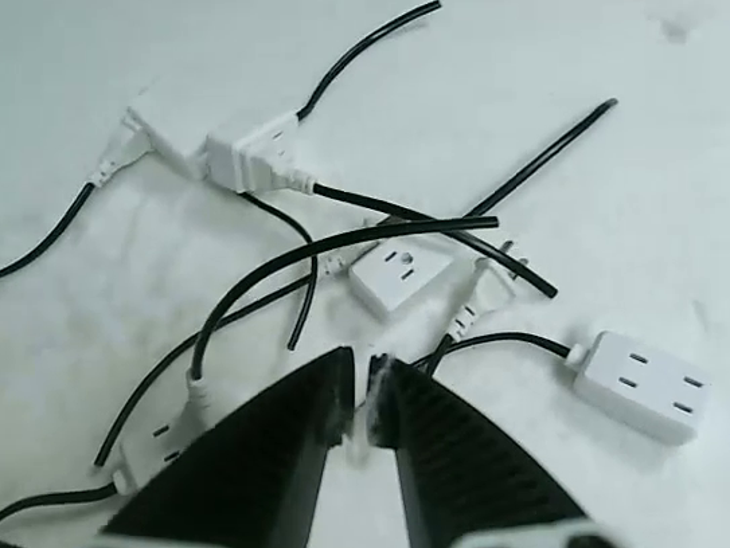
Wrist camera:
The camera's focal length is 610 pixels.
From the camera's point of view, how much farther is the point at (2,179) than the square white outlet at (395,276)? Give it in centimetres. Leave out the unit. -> 8.3
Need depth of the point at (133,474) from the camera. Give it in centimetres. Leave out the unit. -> 25.9
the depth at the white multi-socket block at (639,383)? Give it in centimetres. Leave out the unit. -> 23.6
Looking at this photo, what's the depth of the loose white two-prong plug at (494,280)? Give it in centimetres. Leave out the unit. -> 26.2
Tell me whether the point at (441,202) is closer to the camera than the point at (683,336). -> No.
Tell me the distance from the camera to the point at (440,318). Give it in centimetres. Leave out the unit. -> 27.5
